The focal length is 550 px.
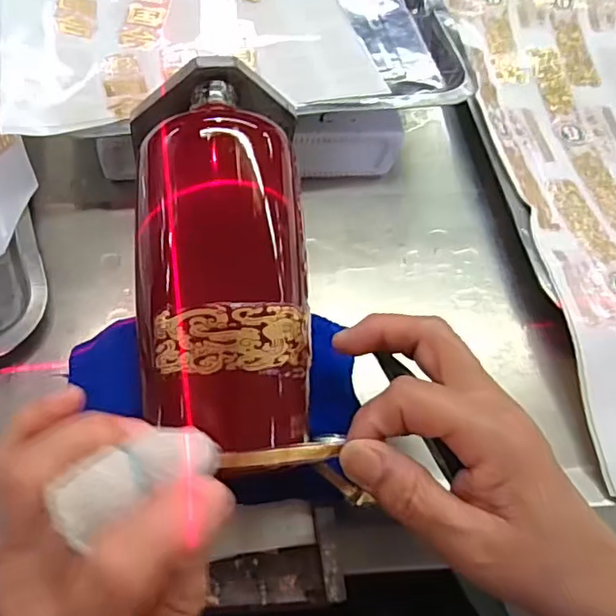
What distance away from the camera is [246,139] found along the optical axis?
266 mm

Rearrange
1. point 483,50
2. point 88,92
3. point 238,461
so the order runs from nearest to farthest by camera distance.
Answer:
point 238,461
point 88,92
point 483,50

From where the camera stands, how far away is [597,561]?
0.770 feet

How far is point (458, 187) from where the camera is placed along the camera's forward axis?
0.45 metres

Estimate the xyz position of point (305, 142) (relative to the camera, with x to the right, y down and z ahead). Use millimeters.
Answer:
(-4, -122, 392)

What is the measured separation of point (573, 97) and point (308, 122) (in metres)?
0.26

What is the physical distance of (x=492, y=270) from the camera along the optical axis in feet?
1.35

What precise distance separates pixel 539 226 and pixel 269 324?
0.25 metres

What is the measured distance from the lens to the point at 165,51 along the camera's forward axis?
1.251 feet

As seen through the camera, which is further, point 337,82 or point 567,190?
point 567,190

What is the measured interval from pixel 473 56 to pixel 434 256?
0.661 ft

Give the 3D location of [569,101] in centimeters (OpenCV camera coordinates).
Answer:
(21.7, -18.0, 48.9)

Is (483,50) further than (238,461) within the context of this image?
Yes

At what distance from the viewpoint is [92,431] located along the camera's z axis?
19.1cm

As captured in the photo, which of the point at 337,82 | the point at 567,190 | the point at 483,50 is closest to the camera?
the point at 337,82

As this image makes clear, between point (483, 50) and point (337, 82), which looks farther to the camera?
point (483, 50)

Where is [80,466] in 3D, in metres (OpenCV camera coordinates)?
(-0.075, 0.050, 0.179)

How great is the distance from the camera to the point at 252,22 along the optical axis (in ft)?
1.33

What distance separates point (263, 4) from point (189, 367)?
32.3cm

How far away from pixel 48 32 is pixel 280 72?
0.565 feet

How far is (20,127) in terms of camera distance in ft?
1.02

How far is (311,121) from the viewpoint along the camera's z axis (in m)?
0.38

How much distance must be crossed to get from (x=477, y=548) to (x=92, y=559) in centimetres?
13.9
